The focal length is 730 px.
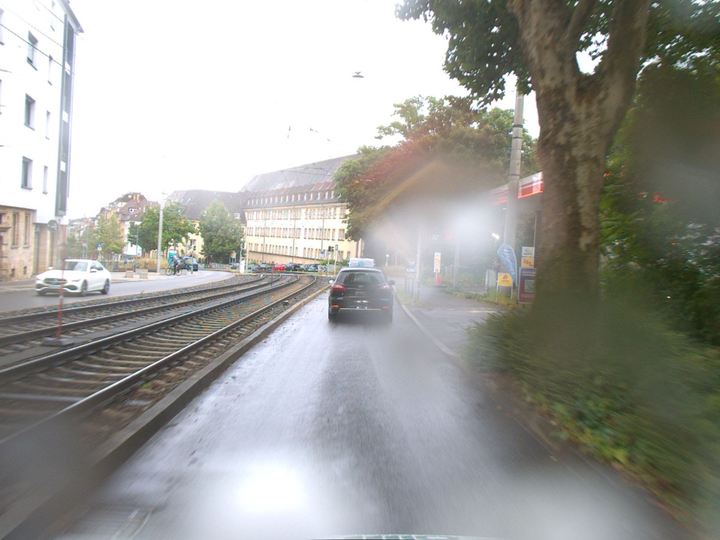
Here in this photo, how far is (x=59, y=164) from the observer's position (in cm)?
4601

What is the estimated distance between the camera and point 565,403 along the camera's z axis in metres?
6.10

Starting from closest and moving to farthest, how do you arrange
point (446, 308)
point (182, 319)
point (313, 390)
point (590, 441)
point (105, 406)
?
1. point (590, 441)
2. point (105, 406)
3. point (313, 390)
4. point (182, 319)
5. point (446, 308)

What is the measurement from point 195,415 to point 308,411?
1.14m

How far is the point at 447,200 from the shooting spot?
43.3 metres

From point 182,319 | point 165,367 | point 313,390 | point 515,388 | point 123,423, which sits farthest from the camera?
point 182,319

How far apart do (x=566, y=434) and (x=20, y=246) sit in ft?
123

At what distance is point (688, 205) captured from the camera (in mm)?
12978

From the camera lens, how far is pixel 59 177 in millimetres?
46019

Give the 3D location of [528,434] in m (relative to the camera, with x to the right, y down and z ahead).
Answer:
(1.54, 1.43, 6.65)

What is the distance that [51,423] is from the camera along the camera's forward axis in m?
6.56

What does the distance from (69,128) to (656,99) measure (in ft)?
141

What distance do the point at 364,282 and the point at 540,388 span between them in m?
12.1

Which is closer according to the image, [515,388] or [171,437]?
[171,437]

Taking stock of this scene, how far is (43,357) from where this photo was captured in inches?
386

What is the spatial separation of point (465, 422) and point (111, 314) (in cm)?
1565

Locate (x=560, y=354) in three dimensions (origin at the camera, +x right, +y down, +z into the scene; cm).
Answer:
(192, 77, 694)

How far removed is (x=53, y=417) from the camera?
260 inches

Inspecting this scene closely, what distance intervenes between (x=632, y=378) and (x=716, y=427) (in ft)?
4.98

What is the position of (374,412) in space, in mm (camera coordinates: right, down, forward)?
(148, 1394, 7471)

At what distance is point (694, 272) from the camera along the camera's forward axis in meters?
14.1

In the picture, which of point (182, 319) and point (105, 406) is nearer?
point (105, 406)

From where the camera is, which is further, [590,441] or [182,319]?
[182,319]
